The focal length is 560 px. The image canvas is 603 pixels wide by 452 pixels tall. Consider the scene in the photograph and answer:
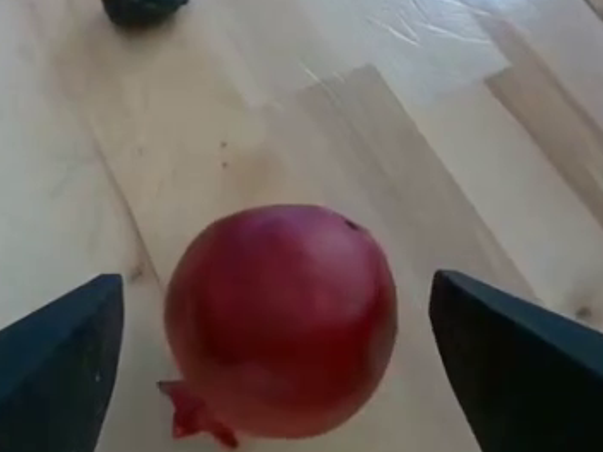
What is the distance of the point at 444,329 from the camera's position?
10.8cm

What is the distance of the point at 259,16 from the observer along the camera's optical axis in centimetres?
17.6

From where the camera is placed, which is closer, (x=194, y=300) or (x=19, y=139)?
(x=194, y=300)

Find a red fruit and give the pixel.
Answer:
(281,319)

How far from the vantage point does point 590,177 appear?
178 millimetres

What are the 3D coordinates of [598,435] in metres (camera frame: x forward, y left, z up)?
(0.071, -0.035, -0.025)

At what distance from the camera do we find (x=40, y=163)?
14.4 centimetres

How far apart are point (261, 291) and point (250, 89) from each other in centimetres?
8.4

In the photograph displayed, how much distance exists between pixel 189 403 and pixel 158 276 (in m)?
0.033

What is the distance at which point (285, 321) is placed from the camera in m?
0.098

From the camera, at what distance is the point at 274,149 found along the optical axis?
160 mm

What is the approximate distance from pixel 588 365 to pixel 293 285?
0.046m

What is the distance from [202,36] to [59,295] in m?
0.089

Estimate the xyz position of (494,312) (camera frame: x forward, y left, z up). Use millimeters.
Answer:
(91, -30, -13)

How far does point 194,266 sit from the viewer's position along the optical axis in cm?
10.8

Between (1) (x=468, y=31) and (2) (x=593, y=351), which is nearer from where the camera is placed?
(2) (x=593, y=351)

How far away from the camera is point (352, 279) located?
0.104 meters

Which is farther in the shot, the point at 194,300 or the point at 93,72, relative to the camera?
the point at 93,72
